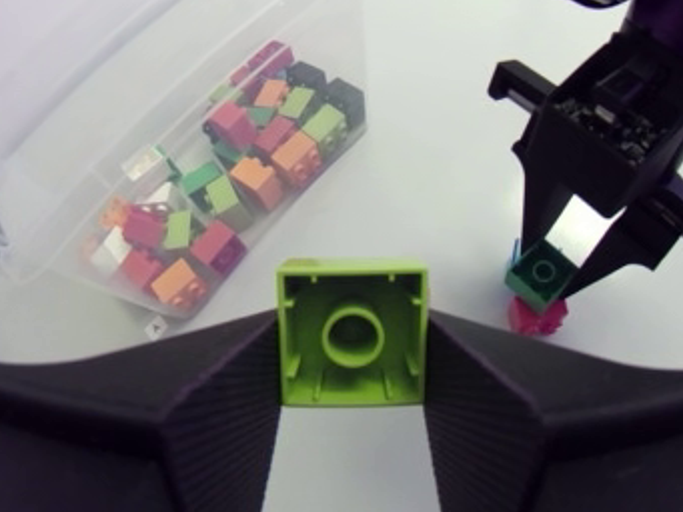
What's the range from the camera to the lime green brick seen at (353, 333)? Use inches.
4.0 inches
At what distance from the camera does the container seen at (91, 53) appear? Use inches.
11.3 inches
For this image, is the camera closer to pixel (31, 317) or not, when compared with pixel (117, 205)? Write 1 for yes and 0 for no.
0
